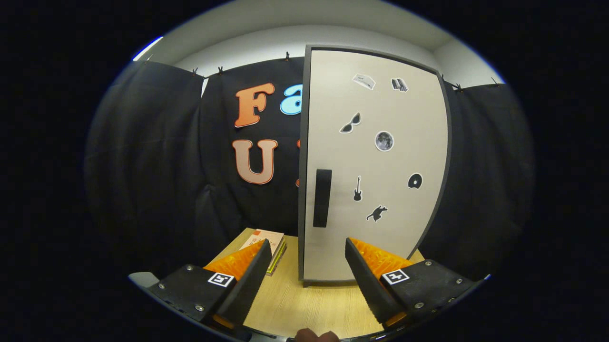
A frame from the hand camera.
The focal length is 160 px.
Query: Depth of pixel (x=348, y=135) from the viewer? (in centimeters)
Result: Somewhere near 28.4cm.
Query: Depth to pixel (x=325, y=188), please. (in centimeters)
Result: Roughly 31.6cm.
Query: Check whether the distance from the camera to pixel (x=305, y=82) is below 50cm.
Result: yes
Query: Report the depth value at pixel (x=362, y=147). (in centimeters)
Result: About 28.7cm from the camera.
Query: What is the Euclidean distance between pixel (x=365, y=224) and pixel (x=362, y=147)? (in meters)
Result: I get 0.204m.
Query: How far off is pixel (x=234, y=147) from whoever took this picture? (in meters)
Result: It's roughly 0.865m from the lens.
